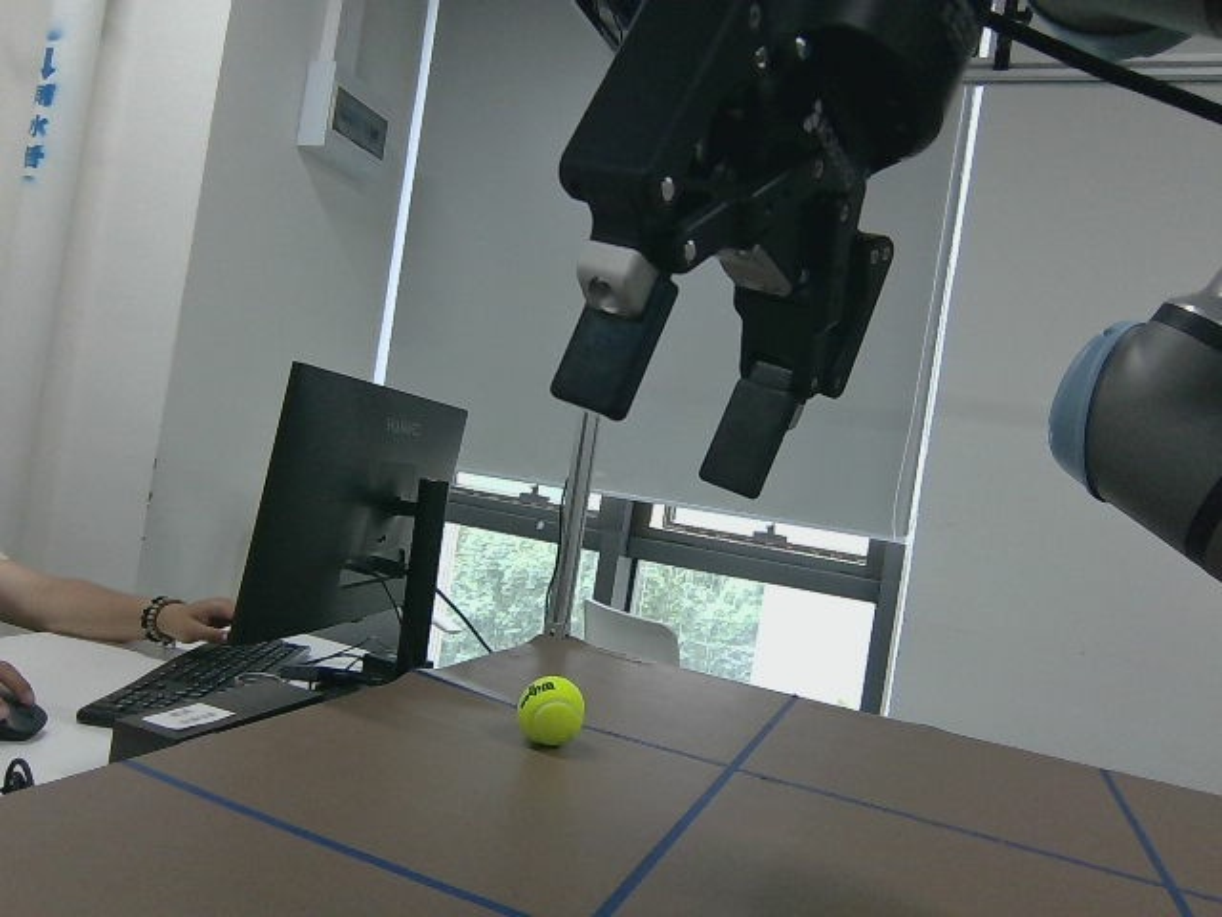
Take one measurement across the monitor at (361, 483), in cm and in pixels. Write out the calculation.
Actual size: about 31.1 cm
Edge pixels: (331, 625), (382, 386)
Size in the image = sqrt((382 - 331)^2 + (625 - 386)^2) = 244 px
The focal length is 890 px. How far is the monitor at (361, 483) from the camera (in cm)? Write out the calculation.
Distance = focal length * actual size / size in the image = 890 * 31.1 / 244 = 113.4 cm
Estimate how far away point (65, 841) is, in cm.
55.6
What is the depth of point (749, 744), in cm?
100.3
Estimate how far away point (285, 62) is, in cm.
227.7
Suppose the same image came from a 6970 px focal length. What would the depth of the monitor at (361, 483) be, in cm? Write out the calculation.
Distance = focal length * actual size / size in the image = 6970 * 31.1 / 244 = 888.4 cm
